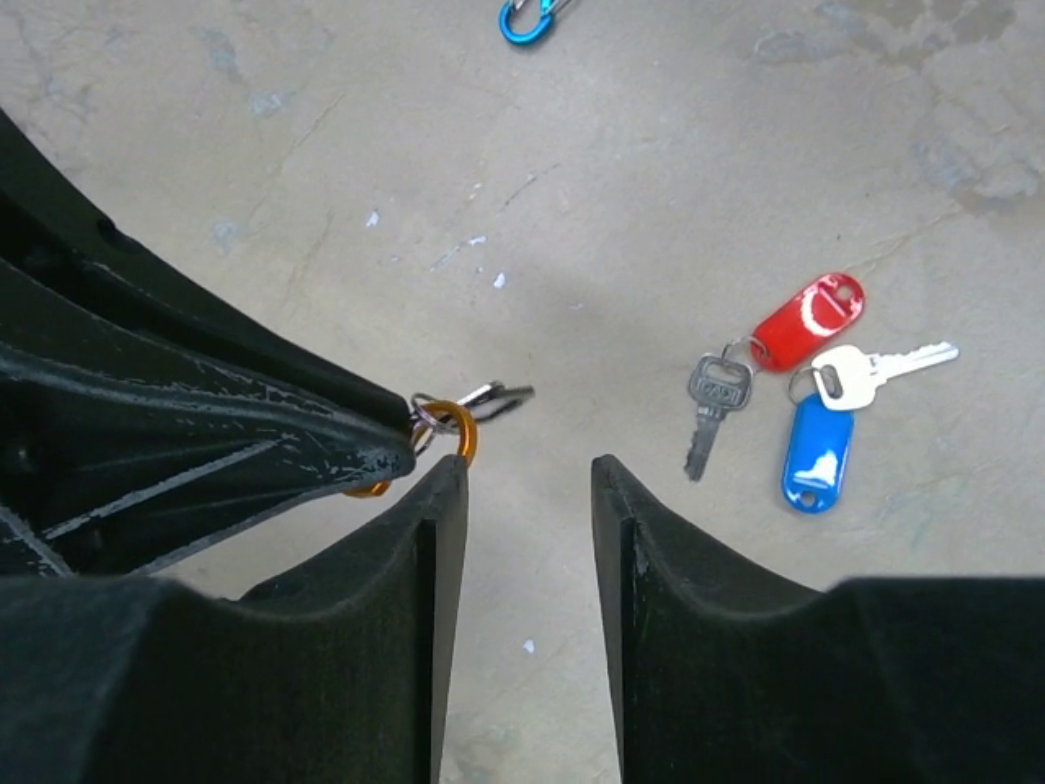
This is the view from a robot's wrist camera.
In this image, the depth of the grey key seen at (720, 383) is roughly 26.5 centimetres.
At its longest, the blue tag seen at (822, 433) measures roughly 4.2 centimetres.
Measured along its longest side, the red-tagged key seen at (828, 302) is about 4.9 centimetres.
Edge to edge, the red-tagged key seen at (828, 302) spans 2.2 centimetres.
